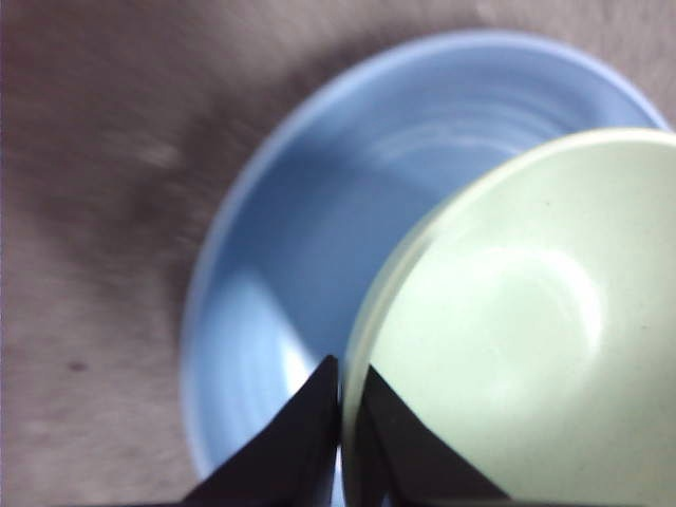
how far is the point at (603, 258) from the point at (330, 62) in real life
4.4 in
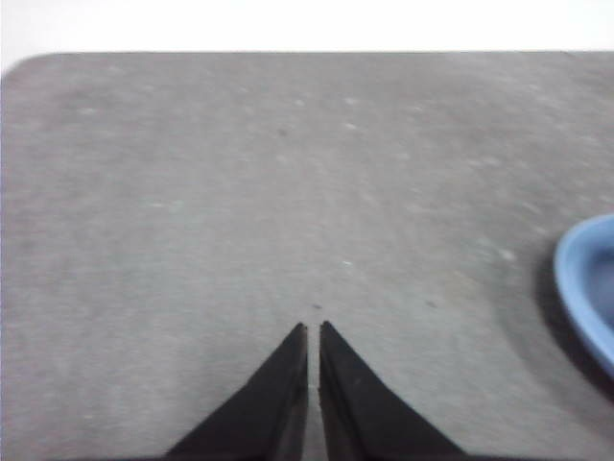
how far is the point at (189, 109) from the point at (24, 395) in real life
14.2 in
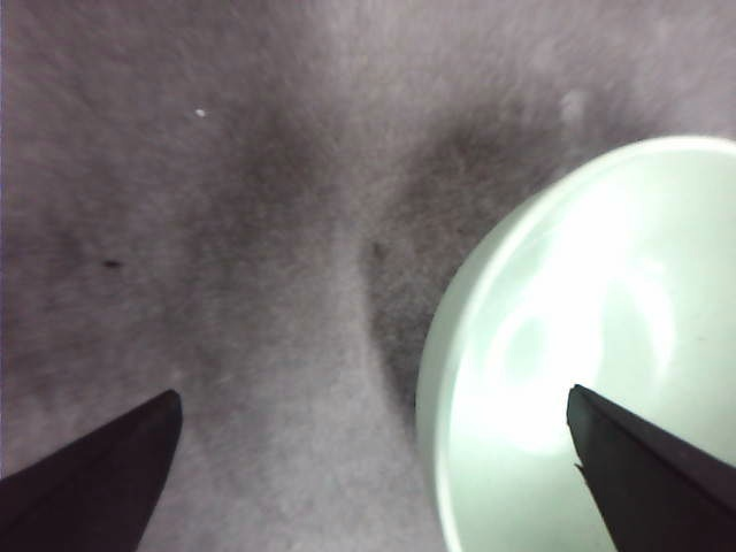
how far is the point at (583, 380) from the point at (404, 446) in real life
2.5 in
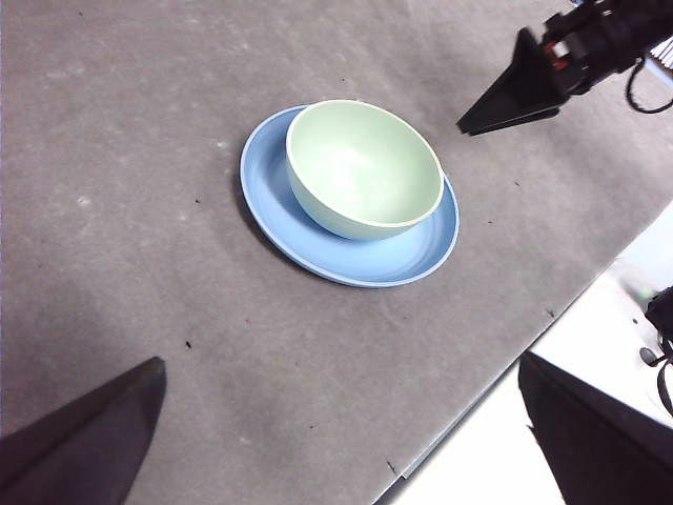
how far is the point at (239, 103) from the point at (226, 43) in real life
3.5 in
